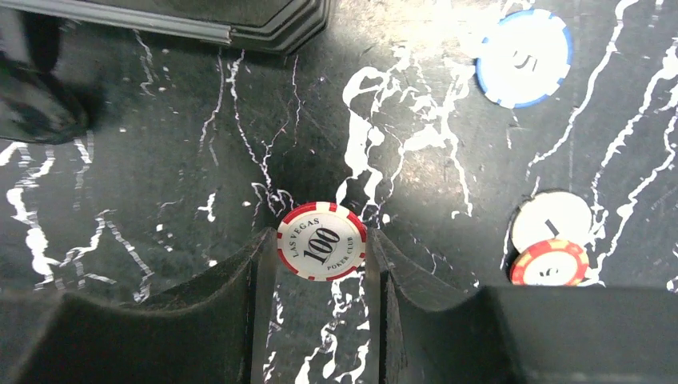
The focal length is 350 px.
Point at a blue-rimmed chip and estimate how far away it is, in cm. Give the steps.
Pixel: (524, 62)
Edges: (477, 74), (571, 43)
Size in the image = sqrt((571 - 477)**2 + (74 - 43)**2) = 99 px
Real size ~ 4.1 cm
Distance = focal length * real size / size in the image = 350 * 4.1 / 99 = 14.5 cm
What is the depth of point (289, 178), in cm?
17.3
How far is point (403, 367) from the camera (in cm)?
6.1
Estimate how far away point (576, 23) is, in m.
0.145
